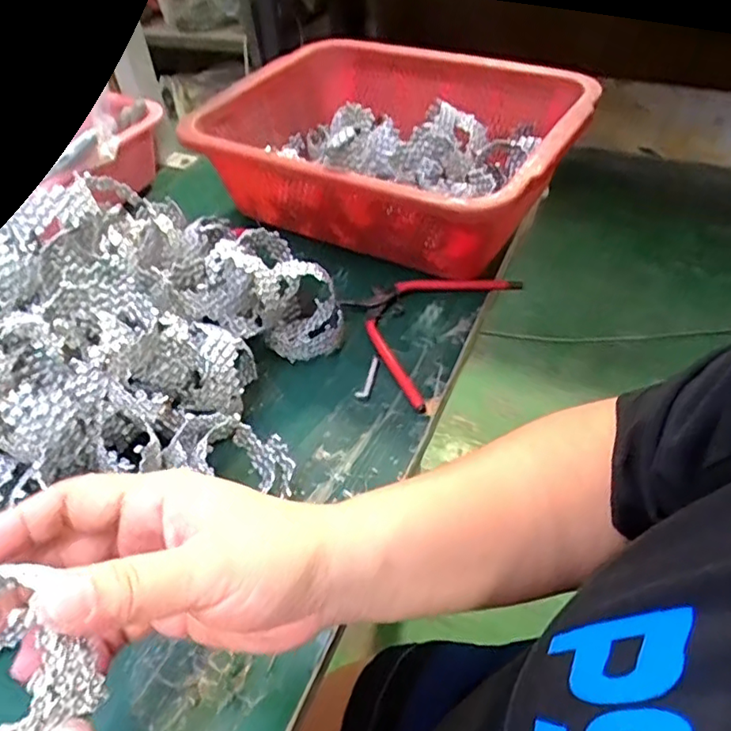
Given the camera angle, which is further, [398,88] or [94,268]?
[398,88]

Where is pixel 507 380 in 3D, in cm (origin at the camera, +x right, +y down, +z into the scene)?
(32.2, 3.5, 136.1)

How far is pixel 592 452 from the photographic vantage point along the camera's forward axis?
308 mm

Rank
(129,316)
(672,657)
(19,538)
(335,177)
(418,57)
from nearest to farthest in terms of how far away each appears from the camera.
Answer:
(672,657) < (19,538) < (129,316) < (335,177) < (418,57)

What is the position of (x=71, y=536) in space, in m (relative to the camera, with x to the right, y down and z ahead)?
(-0.114, 0.067, 0.233)

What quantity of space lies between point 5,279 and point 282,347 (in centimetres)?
18.6

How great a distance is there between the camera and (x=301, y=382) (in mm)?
461

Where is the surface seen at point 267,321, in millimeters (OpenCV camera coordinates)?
(-72, -32, 443)

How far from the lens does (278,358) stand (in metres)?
0.466

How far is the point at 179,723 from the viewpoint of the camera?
30.3 cm

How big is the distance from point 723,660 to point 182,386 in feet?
1.070

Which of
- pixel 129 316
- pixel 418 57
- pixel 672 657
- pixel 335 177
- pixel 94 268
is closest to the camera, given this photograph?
pixel 672 657

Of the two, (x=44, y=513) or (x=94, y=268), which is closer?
(x=44, y=513)

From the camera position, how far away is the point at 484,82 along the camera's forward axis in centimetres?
59.1

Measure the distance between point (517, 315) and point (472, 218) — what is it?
43.80 inches

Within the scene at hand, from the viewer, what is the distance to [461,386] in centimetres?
130.1

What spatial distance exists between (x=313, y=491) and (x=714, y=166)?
1.734 m

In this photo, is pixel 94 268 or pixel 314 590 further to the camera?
pixel 94 268

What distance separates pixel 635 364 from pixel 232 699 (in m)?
1.244

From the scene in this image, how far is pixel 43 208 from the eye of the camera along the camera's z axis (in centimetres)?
38.5

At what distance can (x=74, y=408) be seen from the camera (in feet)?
1.099

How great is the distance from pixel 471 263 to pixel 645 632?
13.75 inches

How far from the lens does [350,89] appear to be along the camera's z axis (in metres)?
0.659
